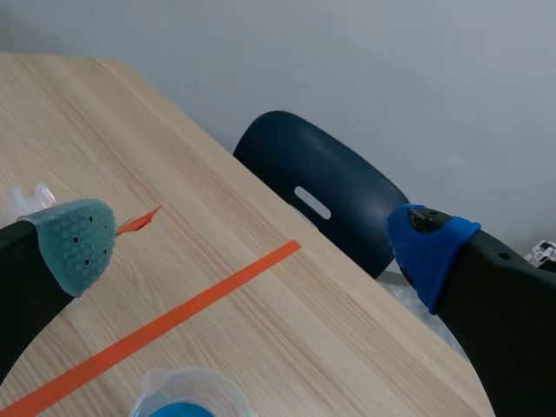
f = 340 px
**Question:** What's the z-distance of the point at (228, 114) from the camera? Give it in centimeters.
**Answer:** Around 112.0 centimeters.

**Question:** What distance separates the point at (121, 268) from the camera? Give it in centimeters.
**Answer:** Around 40.9 centimeters.

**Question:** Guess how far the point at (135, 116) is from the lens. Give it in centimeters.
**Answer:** Around 66.4 centimeters.

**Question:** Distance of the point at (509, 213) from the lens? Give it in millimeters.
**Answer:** Around 1413 millimeters.

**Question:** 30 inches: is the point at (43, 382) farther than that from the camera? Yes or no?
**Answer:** No.

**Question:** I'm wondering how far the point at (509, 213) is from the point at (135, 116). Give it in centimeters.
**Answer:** Around 146.4 centimeters.

